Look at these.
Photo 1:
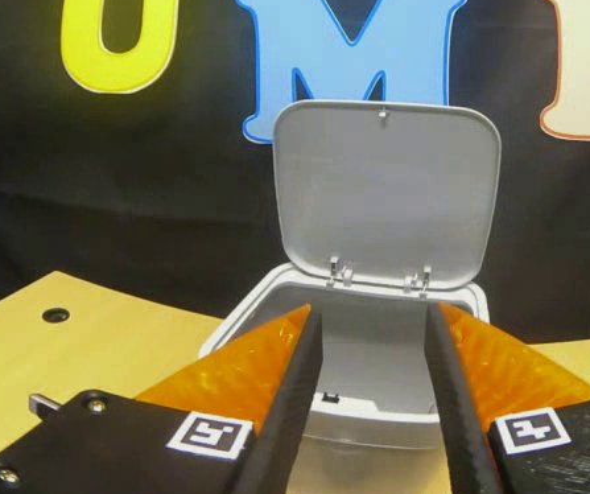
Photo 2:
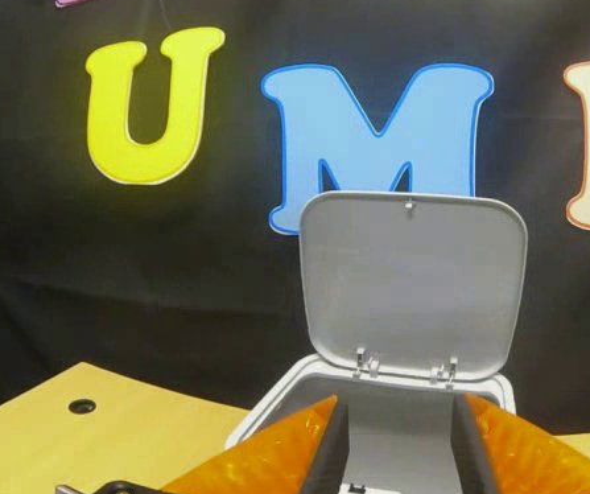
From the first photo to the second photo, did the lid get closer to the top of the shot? No
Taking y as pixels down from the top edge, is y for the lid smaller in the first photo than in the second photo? Yes
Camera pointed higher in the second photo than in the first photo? Yes
